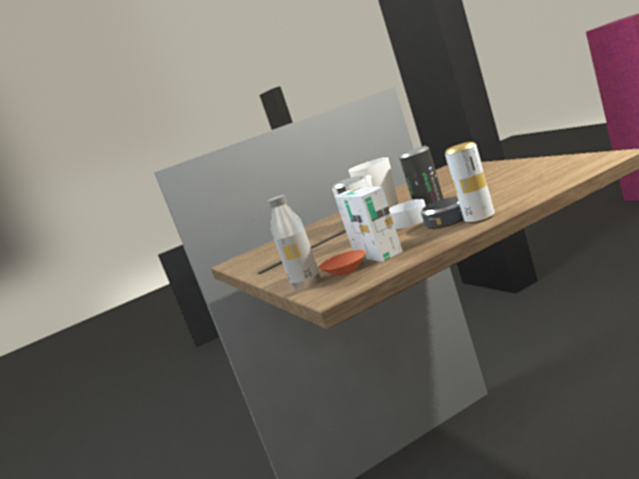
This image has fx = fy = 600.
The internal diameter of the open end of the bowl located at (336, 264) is 0.08 m.
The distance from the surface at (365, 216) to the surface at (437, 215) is 0.16 m.
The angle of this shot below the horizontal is 12 deg.
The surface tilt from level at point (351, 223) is 90 deg.
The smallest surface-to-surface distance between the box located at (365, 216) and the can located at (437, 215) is 0.10 m.
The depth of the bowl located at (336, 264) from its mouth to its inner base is 0.02 m.
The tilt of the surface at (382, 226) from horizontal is 90 deg.
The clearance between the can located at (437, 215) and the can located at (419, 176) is 0.12 m.
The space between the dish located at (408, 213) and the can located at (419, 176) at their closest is 0.05 m.
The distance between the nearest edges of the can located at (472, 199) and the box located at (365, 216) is 0.13 m.
